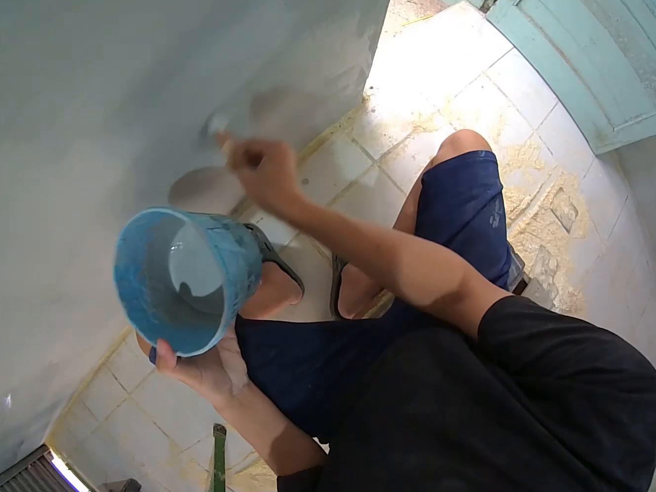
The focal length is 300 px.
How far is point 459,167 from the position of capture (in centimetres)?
48.7

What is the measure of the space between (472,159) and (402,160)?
1.397ft

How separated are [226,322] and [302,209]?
175 millimetres

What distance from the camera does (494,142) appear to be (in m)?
0.907

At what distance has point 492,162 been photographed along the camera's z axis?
491 mm

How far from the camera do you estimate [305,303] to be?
88.4 centimetres

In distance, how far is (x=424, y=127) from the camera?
894 mm

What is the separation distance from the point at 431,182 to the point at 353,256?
0.249m

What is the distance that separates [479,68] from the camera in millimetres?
900

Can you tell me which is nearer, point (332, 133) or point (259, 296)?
point (259, 296)

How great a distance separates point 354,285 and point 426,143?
20.44 inches

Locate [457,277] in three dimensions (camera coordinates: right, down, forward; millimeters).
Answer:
(159, 39, 349)

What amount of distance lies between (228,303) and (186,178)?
33.1cm

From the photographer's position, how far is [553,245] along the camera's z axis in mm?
901

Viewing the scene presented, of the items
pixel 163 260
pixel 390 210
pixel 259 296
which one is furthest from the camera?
pixel 390 210

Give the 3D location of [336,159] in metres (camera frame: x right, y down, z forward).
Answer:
(0.026, -0.261, 0.892)

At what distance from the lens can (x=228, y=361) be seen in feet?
1.107

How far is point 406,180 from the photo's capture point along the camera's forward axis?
890 millimetres

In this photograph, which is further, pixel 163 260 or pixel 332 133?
pixel 332 133

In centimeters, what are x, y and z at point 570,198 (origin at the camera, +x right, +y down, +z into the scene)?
(95.3, -18.4, 89.6)

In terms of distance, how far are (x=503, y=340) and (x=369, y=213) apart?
2.157 feet

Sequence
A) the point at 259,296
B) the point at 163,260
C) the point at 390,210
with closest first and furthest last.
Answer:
the point at 163,260 < the point at 259,296 < the point at 390,210
